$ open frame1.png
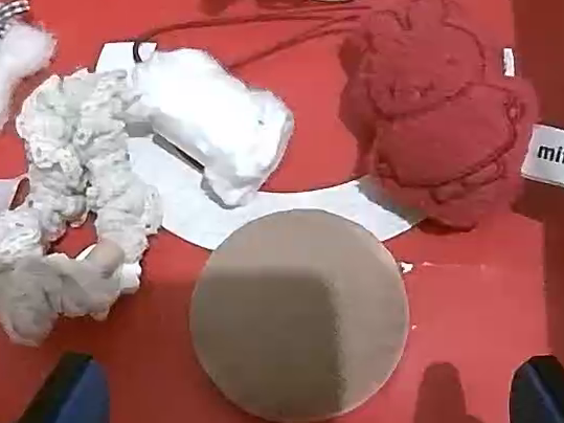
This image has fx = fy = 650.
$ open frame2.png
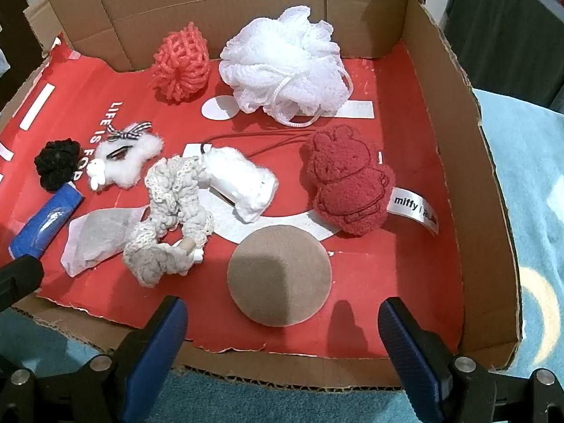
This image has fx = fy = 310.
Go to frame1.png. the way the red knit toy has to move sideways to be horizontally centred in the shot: left.
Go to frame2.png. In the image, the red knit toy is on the left.
